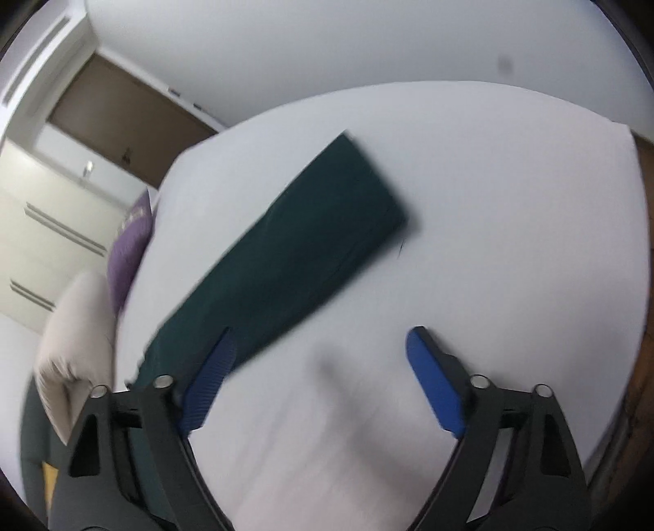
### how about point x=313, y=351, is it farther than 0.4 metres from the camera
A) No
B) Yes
A

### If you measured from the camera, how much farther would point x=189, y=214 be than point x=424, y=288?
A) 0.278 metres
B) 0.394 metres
B

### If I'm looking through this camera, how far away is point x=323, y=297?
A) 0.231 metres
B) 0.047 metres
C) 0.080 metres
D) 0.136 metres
A

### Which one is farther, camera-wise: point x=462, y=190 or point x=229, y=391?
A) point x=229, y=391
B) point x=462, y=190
A

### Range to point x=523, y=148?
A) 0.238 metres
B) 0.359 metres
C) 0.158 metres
C

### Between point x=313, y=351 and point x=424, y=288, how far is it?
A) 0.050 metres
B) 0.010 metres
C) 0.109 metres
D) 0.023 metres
C

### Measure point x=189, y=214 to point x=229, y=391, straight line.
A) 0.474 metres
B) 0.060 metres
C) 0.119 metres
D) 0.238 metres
A

